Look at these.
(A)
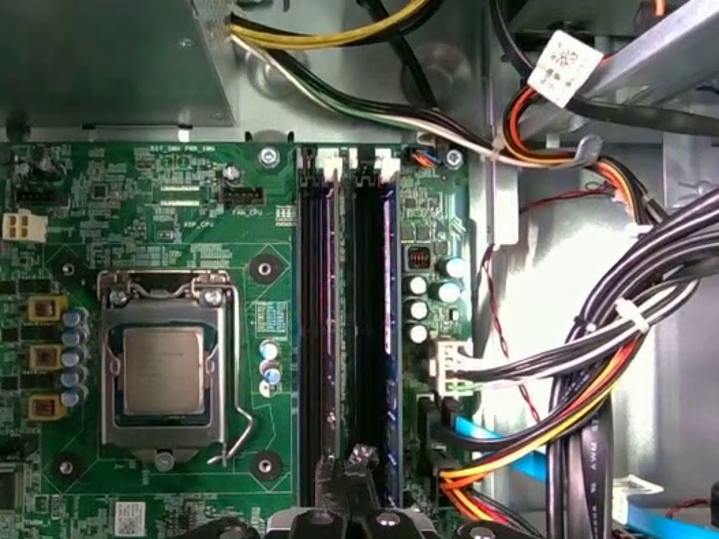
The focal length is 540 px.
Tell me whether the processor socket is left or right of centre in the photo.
left

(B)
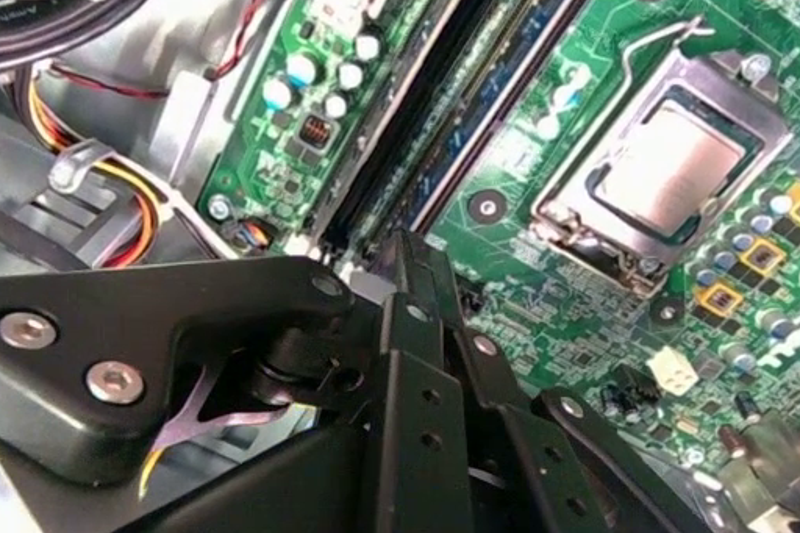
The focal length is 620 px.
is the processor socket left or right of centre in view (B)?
right

